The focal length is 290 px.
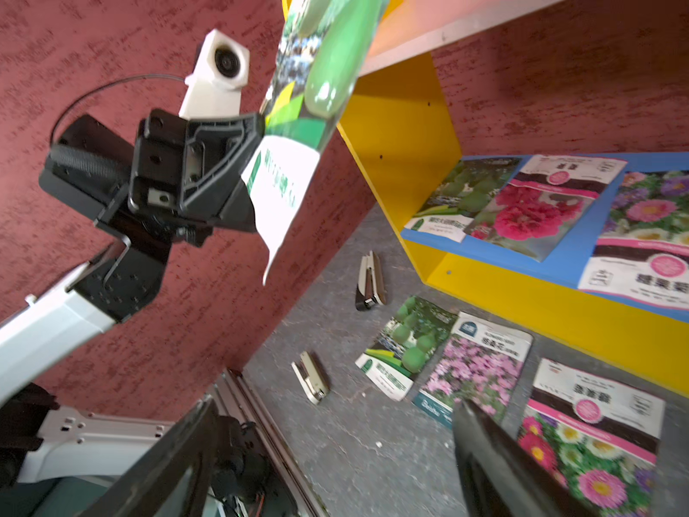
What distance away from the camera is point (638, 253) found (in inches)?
11.99

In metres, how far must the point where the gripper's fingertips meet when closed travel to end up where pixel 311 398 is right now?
0.490

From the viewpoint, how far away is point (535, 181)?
1.405ft

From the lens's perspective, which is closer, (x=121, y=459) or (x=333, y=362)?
(x=121, y=459)

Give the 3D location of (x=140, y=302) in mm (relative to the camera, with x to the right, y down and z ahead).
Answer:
(-204, 41, 277)

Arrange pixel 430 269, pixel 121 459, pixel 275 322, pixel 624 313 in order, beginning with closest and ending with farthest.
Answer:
1. pixel 121 459
2. pixel 624 313
3. pixel 430 269
4. pixel 275 322

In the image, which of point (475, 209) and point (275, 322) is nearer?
point (475, 209)

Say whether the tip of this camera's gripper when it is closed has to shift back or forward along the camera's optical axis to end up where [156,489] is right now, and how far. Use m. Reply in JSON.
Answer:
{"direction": "back", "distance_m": 0.031}

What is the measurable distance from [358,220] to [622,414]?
0.736m

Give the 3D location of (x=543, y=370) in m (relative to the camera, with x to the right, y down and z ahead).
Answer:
(0.267, 0.141, 0.409)

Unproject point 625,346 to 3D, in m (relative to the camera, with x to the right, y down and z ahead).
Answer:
(0.344, 0.100, 0.378)

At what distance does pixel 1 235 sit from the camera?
0.468 m

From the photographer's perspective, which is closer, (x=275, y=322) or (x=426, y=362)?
(x=426, y=362)

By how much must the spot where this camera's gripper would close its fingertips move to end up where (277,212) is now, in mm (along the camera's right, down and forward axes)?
(-24, -67, 27)

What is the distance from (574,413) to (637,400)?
6.2 centimetres

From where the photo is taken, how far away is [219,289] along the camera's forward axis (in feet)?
2.363

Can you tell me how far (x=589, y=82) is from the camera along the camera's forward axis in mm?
485

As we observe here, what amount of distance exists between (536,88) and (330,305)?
57.7 centimetres

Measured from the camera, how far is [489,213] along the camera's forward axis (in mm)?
436

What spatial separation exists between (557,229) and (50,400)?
2.150 feet

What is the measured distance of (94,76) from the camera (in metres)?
0.503

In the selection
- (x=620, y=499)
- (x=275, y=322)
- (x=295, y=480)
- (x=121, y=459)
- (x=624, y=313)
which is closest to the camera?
(x=620, y=499)

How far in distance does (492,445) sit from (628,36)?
598 millimetres

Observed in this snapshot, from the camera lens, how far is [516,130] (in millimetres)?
613

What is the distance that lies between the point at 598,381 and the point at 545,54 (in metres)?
0.468

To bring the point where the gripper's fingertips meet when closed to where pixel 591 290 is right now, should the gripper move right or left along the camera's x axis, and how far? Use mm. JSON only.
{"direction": "right", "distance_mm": 253}

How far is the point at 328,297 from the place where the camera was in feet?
2.433
